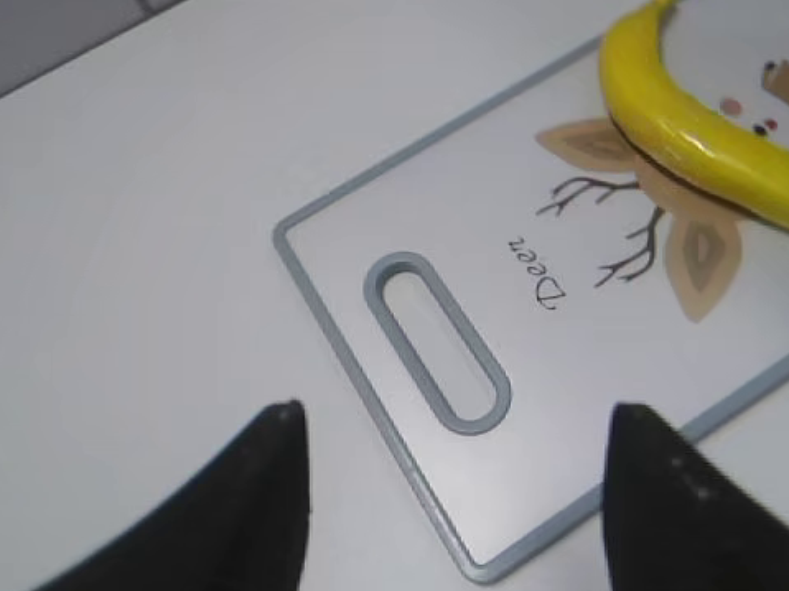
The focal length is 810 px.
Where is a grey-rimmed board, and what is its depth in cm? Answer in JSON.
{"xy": [506, 479], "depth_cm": 38.1}
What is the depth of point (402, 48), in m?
0.519
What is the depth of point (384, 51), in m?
0.520
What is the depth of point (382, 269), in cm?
44.1
